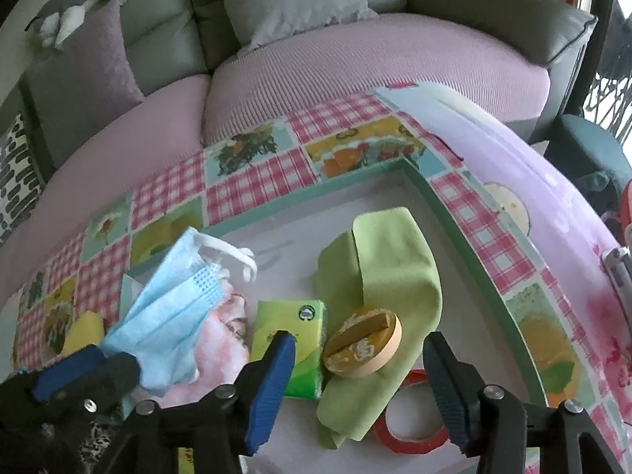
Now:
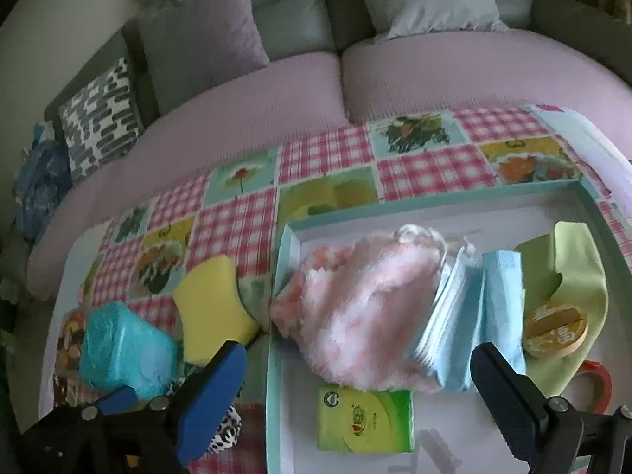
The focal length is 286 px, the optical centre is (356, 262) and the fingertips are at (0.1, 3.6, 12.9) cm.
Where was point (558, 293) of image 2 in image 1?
[369, 297]
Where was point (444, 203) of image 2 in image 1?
[256, 219]
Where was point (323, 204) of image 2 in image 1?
[161, 243]
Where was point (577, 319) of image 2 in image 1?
[381, 327]
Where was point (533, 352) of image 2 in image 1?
[336, 372]
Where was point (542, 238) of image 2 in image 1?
[342, 237]
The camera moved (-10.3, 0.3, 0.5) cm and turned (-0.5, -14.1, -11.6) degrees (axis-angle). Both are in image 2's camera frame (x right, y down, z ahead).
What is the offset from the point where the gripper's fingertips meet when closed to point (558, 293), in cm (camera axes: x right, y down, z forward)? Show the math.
Same point in image 1: (369, 297)
Lens distortion: too large to triangulate
Estimated depth ≈ 17.0 cm
Right of the camera ≈ 14.7 cm
Down from the camera ≈ 2.3 cm
Offset = (right, down, depth) - fingertips = (14.7, 2.3, 17.0) - (0.1, 3.6, 12.9) = (14.6, -1.3, 4.1) cm
Between the fingers? no
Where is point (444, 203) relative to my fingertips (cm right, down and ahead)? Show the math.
Same point in image 1: (256, 219)
Lens distortion: too large to triangulate
Estimated depth ≈ 24.0 cm
Right of the camera ≈ 7.8 cm
Down from the camera ≈ -5.2 cm
Offset = (right, down, depth) - fingertips = (7.8, -5.2, 24.0) - (0.1, 3.6, 12.9) = (7.7, -8.8, 11.1) cm
Between the fingers? no
